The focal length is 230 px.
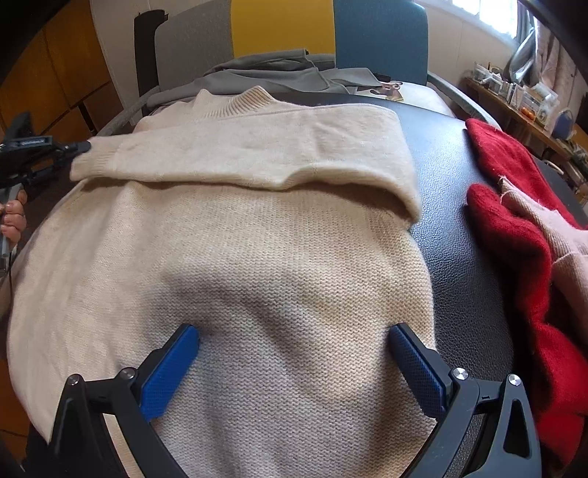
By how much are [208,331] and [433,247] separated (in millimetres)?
163

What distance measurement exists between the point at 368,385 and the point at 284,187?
13.3cm

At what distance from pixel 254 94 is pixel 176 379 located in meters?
0.343

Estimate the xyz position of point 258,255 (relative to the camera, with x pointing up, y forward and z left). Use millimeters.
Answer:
(2, 127, 20)

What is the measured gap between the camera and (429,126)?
25.3 centimetres

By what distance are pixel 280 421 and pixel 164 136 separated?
0.301 m

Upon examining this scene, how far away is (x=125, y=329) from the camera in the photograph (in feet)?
0.354

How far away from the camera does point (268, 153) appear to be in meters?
0.173

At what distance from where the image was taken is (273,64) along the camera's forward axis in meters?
0.542

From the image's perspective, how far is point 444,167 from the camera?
19.9cm

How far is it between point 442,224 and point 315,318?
5.37 inches

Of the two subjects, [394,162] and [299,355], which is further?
[394,162]

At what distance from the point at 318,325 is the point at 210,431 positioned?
81 millimetres

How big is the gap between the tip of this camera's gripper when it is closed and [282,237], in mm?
50

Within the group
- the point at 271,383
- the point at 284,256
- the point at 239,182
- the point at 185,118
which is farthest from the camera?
the point at 185,118

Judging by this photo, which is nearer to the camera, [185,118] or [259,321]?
[259,321]

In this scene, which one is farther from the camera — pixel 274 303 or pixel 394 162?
pixel 394 162

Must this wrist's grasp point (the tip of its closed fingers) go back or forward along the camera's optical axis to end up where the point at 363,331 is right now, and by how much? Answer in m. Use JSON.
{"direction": "back", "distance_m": 0.022}

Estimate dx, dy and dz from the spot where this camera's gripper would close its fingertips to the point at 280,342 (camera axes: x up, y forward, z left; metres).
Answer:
(-0.005, -0.023, 0.007)

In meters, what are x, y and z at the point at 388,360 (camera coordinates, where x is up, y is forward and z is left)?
(-0.052, 0.100, -0.048)

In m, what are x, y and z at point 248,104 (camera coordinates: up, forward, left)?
(0.217, 0.261, 0.064)

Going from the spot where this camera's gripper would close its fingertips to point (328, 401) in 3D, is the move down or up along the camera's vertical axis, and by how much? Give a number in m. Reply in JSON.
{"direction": "down", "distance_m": 0.032}

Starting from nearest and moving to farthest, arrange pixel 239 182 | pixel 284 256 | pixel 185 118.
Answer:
pixel 284 256
pixel 239 182
pixel 185 118

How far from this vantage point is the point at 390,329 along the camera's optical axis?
104mm

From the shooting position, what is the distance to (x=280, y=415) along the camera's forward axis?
0.089m

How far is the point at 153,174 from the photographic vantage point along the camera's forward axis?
16.7cm

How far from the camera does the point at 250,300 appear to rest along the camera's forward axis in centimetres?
11.5
